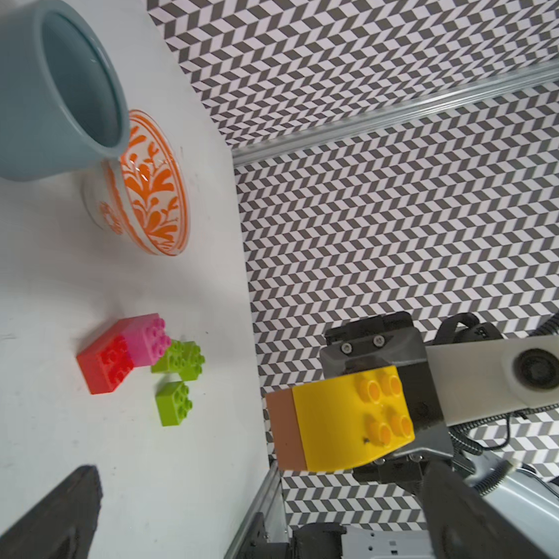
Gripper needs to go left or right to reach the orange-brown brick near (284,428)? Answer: Right for the orange-brown brick near (284,428).
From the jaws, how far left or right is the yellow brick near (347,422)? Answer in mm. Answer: I'd say 41 millimeters right.
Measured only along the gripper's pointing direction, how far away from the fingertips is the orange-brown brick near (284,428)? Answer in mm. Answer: 41 millimeters or so.
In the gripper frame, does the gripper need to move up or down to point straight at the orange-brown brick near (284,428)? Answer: Go down.
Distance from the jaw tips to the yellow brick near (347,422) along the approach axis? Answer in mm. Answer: 34 millimeters forward.
